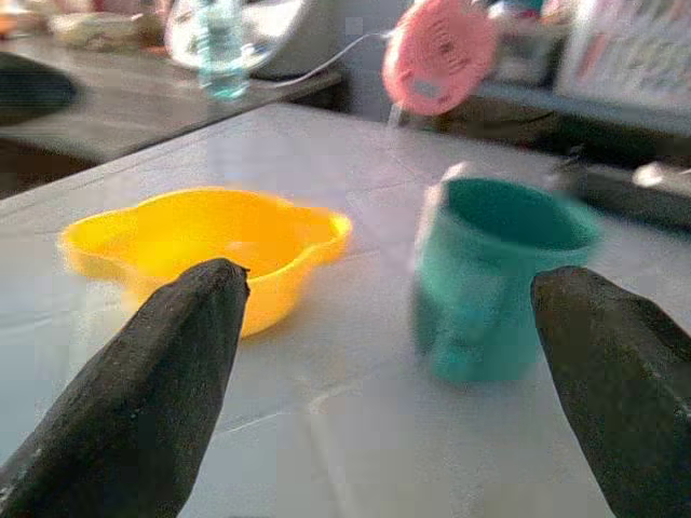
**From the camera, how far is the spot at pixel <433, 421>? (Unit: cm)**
Around 20.6cm.

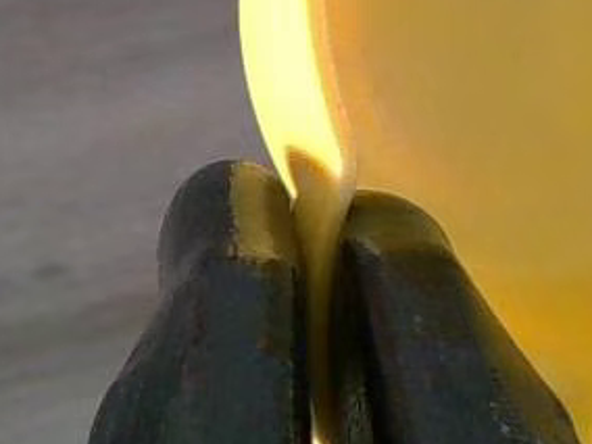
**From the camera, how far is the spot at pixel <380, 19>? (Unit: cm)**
Around 13.9cm.

